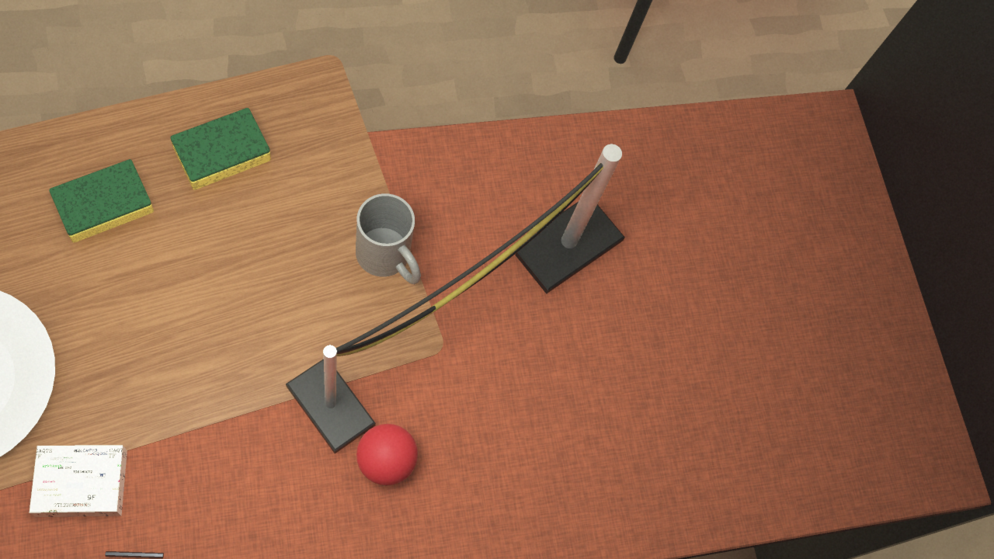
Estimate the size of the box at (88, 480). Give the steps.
Real size ~ 9.2 cm
Opposite edges: (33, 480), (123, 480)
Apparent size = 123 - 33 = 90 px
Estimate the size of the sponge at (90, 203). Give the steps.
Real size ~ 9.8 cm
Opposite edges: (59, 216), (142, 184)
Apparent size = sqrt((142 - 59)**2 + (216 - 184)**2) = 89 px
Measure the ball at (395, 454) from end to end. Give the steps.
Real size ~ 6.5 cm
Opposite edges: (356, 454), (417, 454)
Apparent size = 417 - 356 = 61 px
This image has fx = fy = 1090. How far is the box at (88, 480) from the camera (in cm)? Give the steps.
Distance = focal length * real size / apparent size = 1090 * 9.2 / 90 = 111.4 cm
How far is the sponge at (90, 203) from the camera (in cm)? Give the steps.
Distance = focal length * real size / apparent size = 1090 * 9.8 / 89 = 120.0 cm
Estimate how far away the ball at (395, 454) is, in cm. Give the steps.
Distance = focal length * real size / apparent size = 1090 * 6.5 / 61 = 116.1 cm
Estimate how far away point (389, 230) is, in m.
1.32
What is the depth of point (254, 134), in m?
1.32
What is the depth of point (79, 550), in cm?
114.7
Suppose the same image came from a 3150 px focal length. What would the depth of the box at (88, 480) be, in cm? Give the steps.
Distance = focal length * real size / apparent size = 3150 * 9.2 / 90 = 322.0 cm
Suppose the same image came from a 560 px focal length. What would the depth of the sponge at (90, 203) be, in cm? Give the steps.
Distance = focal length * real size / apparent size = 560 * 9.8 / 89 = 61.7 cm
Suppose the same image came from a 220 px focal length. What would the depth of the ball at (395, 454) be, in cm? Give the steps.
Distance = focal length * real size / apparent size = 220 * 6.5 / 61 = 23.4 cm
